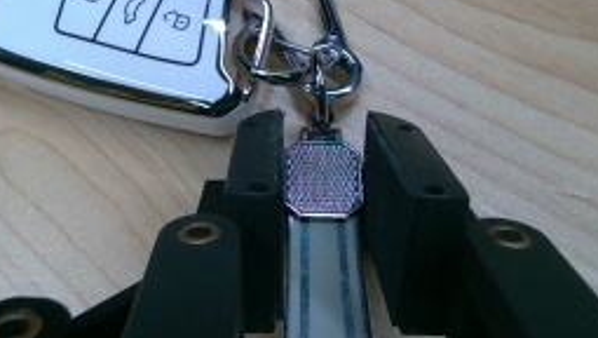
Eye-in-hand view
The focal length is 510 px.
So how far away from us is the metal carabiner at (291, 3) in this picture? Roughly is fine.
~13 centimeters
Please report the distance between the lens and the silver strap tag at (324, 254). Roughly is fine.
~9 centimeters
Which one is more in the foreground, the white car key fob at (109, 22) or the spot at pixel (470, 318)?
the spot at pixel (470, 318)
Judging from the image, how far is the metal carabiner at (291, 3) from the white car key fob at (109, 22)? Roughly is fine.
~5 centimeters
